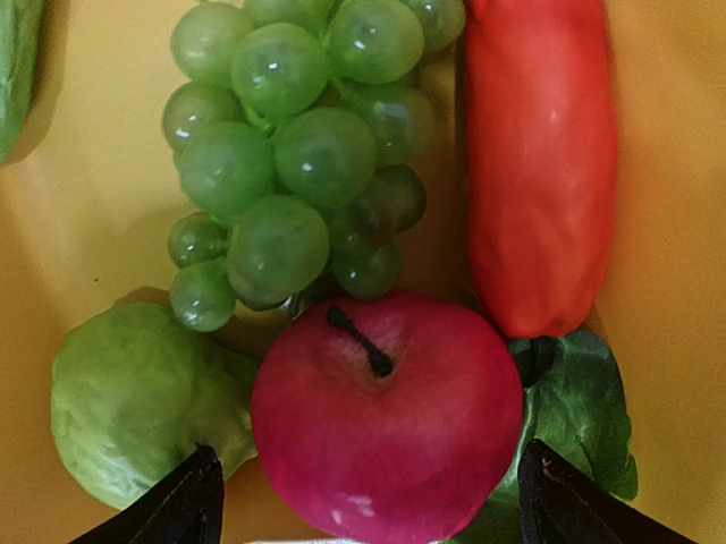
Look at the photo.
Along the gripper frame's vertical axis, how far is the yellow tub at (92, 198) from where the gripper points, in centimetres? Go 6.4 centimetres up.
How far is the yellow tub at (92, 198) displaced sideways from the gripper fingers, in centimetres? I'd say 9.2 centimetres to the left.
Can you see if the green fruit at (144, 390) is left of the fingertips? Yes
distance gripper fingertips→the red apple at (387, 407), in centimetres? Roughly 2.8 centimetres.
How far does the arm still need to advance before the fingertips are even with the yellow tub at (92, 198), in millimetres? About 44 millimetres, forward only.
